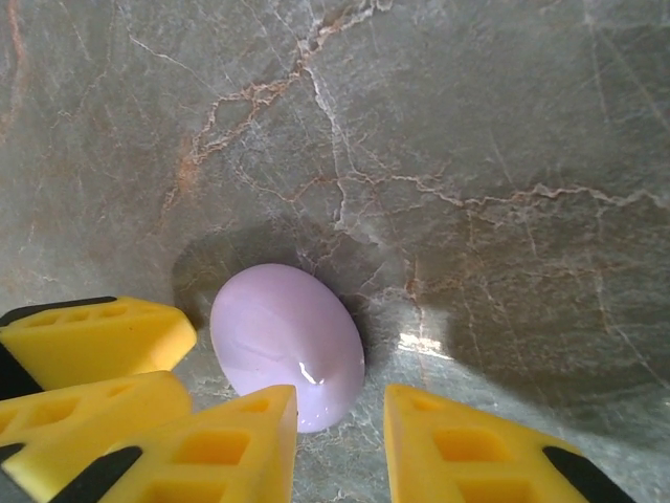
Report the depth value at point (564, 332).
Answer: About 3.2 inches.
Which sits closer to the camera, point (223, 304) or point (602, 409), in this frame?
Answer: Point (602, 409) is closer to the camera.
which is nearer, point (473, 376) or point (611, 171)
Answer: The nearer one is point (611, 171).
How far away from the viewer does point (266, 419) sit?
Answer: 2.8 inches or so.
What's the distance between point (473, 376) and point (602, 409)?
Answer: It's about 1.0 inches.
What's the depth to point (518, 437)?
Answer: I'd say 2.6 inches.
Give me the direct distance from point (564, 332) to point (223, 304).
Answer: ~3.3 inches
